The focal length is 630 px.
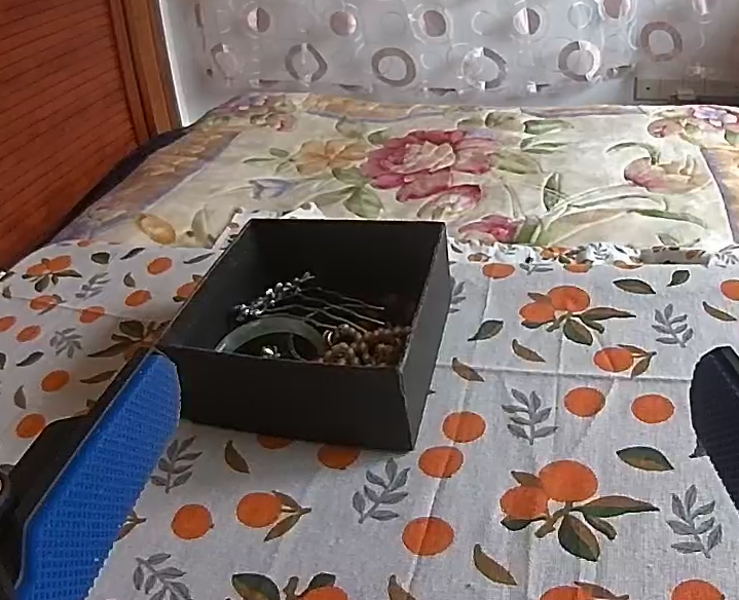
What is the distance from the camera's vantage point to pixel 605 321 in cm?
35.8

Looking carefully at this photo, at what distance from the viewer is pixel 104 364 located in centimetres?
38.9

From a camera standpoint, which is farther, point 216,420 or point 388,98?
point 388,98

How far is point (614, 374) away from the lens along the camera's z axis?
0.323m

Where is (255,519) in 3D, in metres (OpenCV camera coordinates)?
(-0.054, 0.104, 0.282)

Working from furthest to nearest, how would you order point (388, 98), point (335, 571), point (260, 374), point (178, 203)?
point (388, 98) > point (178, 203) > point (260, 374) > point (335, 571)

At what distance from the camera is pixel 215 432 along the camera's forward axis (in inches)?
13.11

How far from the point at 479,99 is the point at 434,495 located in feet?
6.704

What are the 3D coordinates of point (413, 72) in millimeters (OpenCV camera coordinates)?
(150, -800, 2132)

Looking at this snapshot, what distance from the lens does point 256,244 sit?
1.316 ft

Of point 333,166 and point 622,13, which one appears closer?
point 333,166

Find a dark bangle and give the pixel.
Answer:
[258, 329]

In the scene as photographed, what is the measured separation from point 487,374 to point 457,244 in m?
0.634

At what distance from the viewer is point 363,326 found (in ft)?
1.176

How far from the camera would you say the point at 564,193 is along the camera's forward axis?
1052 millimetres

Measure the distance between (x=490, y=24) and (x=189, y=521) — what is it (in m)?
2.029

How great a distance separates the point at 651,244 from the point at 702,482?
0.700 m

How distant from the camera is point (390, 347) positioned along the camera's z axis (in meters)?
0.325
